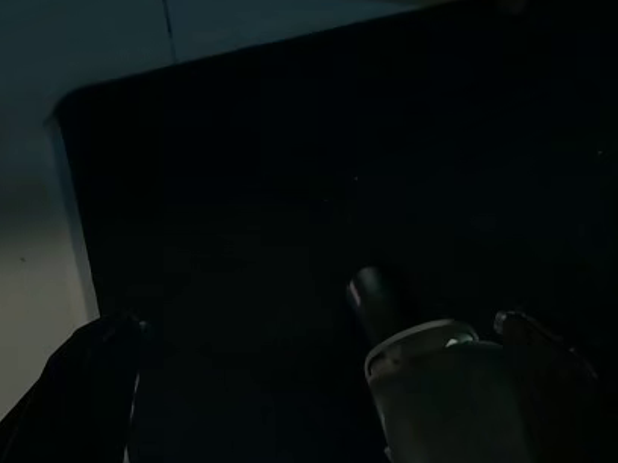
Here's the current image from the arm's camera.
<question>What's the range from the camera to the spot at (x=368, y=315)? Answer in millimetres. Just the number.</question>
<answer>630</answer>
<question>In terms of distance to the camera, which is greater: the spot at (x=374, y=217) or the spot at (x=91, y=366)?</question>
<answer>spot at (x=374, y=217)</answer>
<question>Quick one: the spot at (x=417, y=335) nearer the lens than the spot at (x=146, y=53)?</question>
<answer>yep</answer>
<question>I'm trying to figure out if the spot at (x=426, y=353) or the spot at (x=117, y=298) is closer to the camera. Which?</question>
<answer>spot at (x=426, y=353)</answer>
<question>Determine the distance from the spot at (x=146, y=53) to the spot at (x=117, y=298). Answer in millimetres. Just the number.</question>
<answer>267</answer>
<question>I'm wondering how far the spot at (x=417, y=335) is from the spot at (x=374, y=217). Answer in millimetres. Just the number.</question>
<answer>325</answer>
